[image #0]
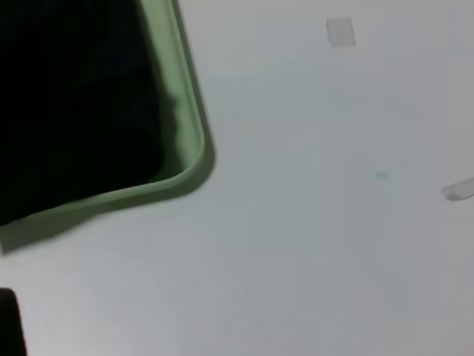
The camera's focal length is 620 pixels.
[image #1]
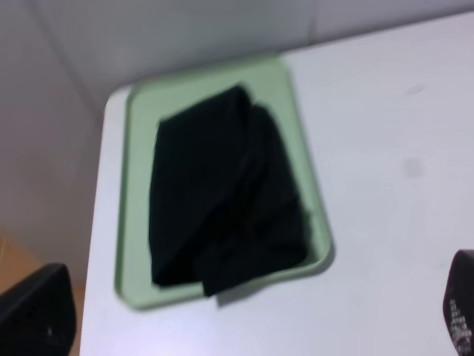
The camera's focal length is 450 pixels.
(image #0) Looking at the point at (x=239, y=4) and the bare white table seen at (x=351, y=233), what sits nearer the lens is the bare white table seen at (x=351, y=233).
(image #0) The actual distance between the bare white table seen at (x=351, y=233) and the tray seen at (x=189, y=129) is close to 13.1 cm.
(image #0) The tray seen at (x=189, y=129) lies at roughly 42.9 cm from the camera.
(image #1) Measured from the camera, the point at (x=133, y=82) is 73.9 cm away.
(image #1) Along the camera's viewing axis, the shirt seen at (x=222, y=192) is 50.9 cm out.
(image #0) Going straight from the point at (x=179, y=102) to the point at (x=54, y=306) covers 15.9 cm.
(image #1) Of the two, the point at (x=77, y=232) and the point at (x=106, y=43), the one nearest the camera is the point at (x=106, y=43).
